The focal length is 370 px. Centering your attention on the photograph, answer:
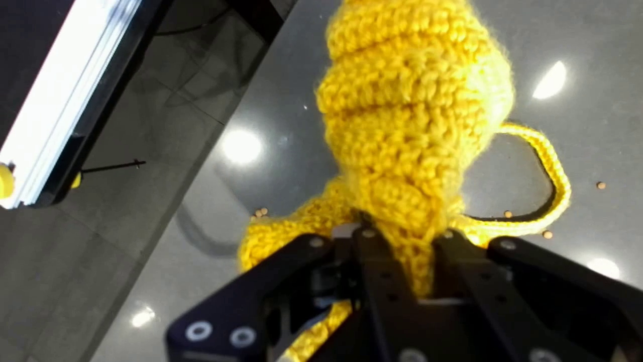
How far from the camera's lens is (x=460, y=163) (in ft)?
0.426

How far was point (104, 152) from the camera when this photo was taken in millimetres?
1307

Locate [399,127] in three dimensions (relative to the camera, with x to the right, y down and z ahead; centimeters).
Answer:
(2.6, -1.9, 12.7)

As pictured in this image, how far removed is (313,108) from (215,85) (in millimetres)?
1028

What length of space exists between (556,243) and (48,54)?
0.403 m

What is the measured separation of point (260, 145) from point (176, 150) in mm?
1075

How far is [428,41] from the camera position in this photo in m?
0.131

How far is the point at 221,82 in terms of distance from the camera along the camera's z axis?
4.011 ft

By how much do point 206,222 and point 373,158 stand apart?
23.0cm

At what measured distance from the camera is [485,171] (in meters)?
0.287

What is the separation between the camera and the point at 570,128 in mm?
275

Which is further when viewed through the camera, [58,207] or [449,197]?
[58,207]

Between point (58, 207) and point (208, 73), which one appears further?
point (58, 207)

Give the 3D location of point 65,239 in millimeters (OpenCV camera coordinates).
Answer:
(-963, 216, 1382)

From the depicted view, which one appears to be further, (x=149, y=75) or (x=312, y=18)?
(x=149, y=75)

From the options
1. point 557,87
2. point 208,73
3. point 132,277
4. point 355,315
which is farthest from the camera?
point 132,277

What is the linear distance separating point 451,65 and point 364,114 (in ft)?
0.111

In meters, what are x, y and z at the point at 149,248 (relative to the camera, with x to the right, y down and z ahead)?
(-0.629, 0.244, 1.341)

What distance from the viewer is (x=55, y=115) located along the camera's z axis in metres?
0.274

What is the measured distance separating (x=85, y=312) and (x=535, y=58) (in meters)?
1.666

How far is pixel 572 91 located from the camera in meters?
0.272

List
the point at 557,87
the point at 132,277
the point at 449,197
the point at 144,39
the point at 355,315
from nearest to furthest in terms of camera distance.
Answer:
the point at 355,315 < the point at 449,197 < the point at 557,87 < the point at 144,39 < the point at 132,277

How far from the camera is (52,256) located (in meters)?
1.400
